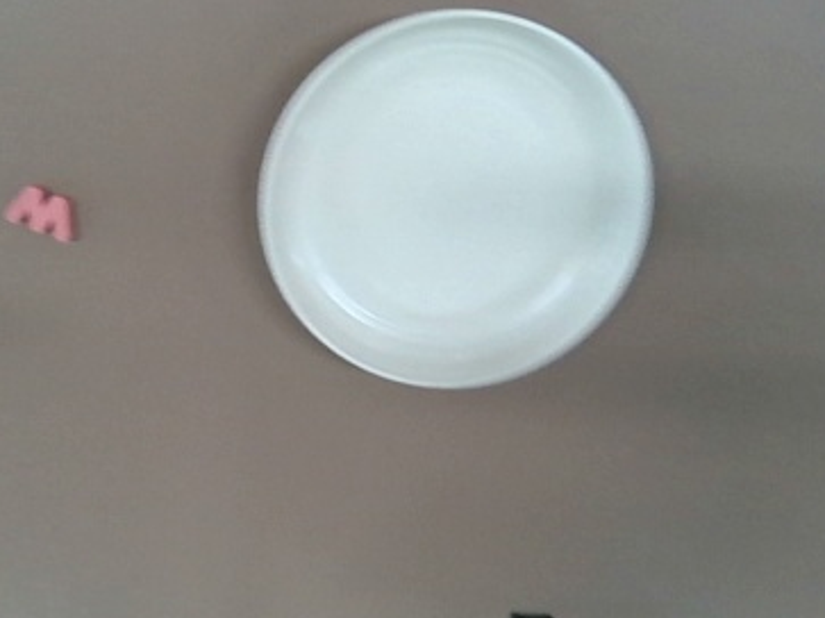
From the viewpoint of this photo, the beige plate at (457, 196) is 47 cm away.
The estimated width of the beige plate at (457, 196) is 20 cm.
